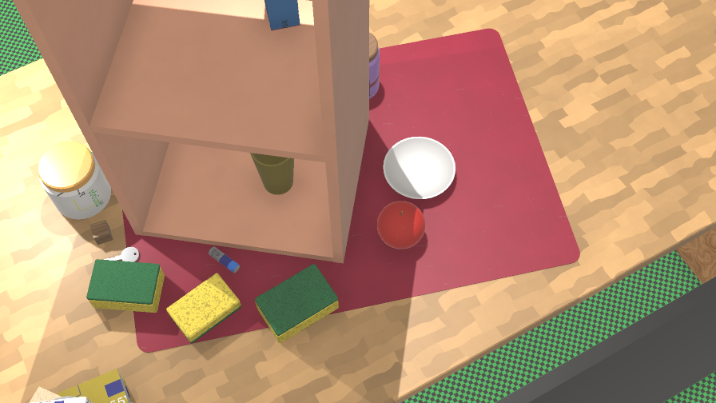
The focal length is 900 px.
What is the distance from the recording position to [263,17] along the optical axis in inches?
45.70

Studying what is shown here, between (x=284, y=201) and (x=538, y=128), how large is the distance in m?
0.42

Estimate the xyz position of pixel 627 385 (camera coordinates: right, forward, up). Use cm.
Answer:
(45.0, 149.7, -30.6)

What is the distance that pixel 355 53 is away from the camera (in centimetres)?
110.8

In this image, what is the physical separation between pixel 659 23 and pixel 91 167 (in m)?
0.97

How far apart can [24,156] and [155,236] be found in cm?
26.6

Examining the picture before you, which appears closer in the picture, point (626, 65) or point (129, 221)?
point (129, 221)

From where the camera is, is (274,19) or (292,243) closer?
(274,19)

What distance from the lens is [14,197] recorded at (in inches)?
54.77

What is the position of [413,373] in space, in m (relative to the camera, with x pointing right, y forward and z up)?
(0.078, 1.254, -0.239)

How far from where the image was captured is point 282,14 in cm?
112.8

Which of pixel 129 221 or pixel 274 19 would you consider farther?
pixel 129 221

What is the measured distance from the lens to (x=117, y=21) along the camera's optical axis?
113.0cm

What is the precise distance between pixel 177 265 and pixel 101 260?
0.358 ft

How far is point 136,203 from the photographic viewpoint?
1.30 metres

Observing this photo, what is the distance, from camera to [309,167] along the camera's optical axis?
1.39 m

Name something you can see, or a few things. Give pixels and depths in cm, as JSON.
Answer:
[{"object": "bowl", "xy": [419, 167], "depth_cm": 140.3}, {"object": "sponge", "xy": [204, 308], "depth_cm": 127.4}, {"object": "jar", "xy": [73, 180], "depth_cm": 129.1}]

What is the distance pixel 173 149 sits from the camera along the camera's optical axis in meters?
1.41
